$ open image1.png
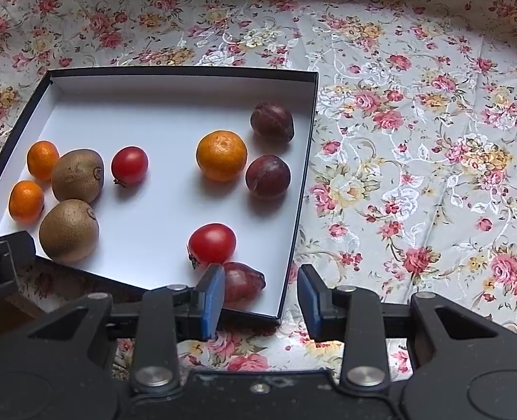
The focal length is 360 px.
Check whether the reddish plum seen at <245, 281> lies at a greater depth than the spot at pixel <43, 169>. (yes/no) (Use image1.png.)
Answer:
no
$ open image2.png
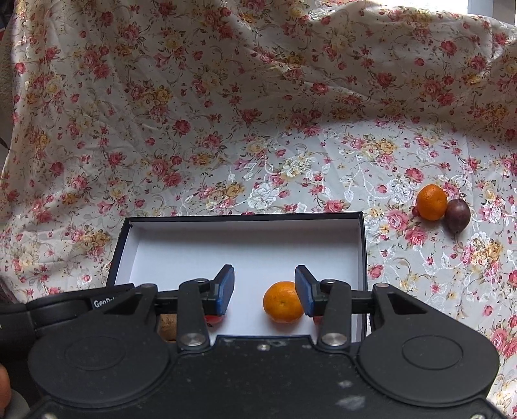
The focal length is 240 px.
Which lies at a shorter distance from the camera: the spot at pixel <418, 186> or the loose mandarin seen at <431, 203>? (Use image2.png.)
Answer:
Should be the loose mandarin seen at <431, 203>.
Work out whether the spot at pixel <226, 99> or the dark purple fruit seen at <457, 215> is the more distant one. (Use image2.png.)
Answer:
Probably the spot at pixel <226, 99>.
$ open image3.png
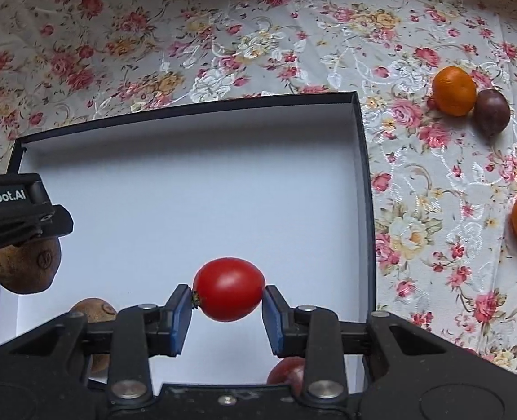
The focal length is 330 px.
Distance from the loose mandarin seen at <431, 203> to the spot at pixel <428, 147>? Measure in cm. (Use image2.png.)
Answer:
~11.8 cm
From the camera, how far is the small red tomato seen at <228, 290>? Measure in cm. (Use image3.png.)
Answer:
That's 12.1 cm.
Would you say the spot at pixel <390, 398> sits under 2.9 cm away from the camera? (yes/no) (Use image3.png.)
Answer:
no
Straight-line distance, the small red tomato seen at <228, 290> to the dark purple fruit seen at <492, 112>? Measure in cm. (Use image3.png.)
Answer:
Roughly 24.0 cm.
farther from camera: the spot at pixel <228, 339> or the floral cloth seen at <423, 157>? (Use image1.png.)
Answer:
The floral cloth seen at <423, 157> is the more distant one.
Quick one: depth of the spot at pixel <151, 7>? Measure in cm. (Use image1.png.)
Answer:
That's 40.3 cm.
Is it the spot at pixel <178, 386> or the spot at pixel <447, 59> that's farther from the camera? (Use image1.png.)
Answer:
The spot at pixel <447, 59> is further away.
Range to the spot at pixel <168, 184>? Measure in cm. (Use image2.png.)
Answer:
Roughly 36.7 cm.
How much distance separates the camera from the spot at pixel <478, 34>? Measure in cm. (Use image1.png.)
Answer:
Somewhere near 35.5 cm.
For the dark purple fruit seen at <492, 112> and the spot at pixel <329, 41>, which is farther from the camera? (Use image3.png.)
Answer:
Looks like the spot at pixel <329, 41>.
